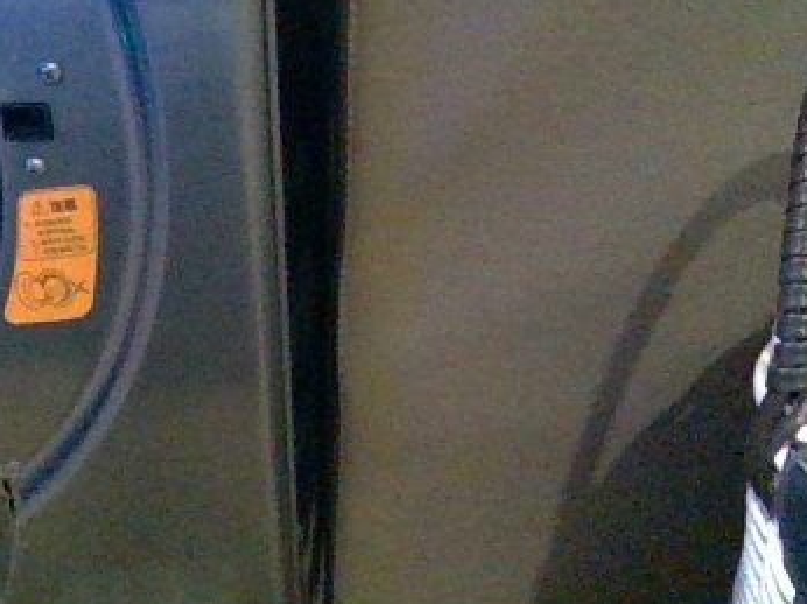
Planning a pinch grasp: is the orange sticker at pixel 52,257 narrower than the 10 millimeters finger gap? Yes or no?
no
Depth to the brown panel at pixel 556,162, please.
about 315 millimeters
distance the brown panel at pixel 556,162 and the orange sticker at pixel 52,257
about 181 millimeters
